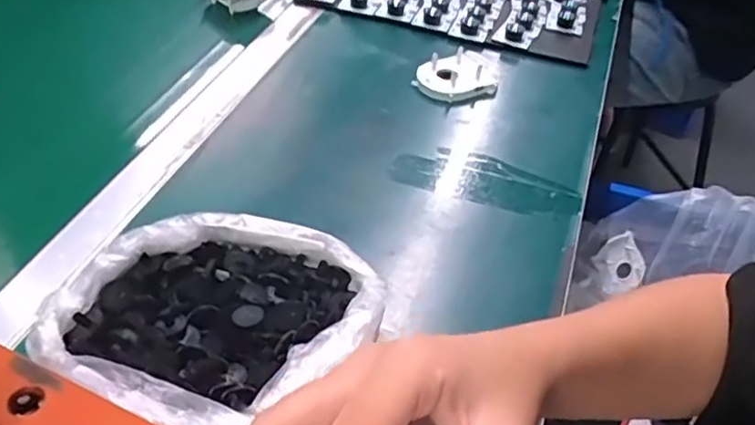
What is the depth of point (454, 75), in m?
0.690
